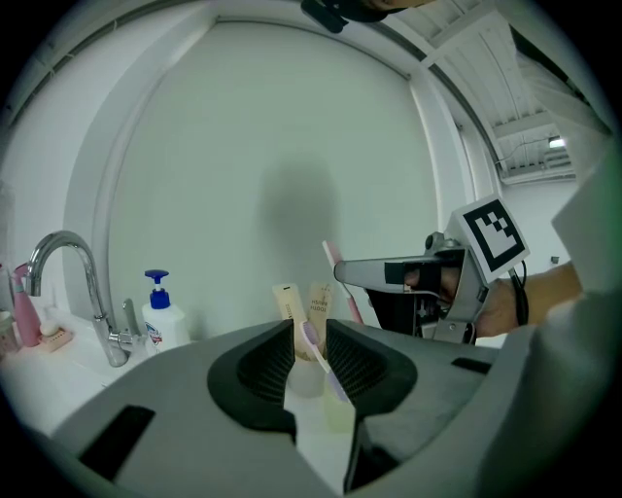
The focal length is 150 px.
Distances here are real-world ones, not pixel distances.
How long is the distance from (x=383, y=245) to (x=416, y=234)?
9.91 inches

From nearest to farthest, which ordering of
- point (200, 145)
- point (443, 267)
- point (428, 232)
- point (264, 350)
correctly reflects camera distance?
point (264, 350), point (443, 267), point (200, 145), point (428, 232)

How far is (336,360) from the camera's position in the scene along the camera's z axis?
8.4 cm

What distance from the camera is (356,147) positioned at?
0.502 m

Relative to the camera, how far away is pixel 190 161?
0.322 m

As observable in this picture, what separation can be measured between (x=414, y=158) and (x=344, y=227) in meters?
0.656

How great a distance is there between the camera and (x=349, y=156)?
1.611 ft

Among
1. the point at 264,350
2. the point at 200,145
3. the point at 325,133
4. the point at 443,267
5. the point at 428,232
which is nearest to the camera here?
the point at 264,350

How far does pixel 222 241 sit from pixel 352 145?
574 millimetres

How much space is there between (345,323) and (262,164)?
45.7 centimetres

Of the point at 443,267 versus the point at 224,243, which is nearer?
the point at 443,267

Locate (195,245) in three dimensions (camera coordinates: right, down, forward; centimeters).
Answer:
(-31.0, -0.9, 34.0)

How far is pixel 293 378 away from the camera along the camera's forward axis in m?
0.197

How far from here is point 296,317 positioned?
0.241 m

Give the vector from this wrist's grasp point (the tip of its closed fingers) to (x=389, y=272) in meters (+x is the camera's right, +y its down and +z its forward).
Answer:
(0.062, -0.032, 0.012)

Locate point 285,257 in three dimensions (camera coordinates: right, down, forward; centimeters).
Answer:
(-7.3, 2.4, 42.1)

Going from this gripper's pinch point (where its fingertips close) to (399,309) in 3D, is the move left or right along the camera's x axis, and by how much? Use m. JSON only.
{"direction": "right", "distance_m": 0.095}

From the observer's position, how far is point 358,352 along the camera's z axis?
0.063 m

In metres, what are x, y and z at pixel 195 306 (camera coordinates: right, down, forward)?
(-0.322, 0.163, 0.336)

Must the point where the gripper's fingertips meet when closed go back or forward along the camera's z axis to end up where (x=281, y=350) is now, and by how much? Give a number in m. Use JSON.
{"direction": "back", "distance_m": 0.024}

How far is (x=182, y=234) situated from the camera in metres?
0.326

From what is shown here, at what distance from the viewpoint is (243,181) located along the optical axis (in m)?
0.377

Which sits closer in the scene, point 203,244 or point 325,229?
point 203,244

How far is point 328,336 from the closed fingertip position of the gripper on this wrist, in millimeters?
16

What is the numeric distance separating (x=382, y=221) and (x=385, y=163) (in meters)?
0.269

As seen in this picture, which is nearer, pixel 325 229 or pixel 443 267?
pixel 443 267

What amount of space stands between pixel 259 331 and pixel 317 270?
0.375 metres
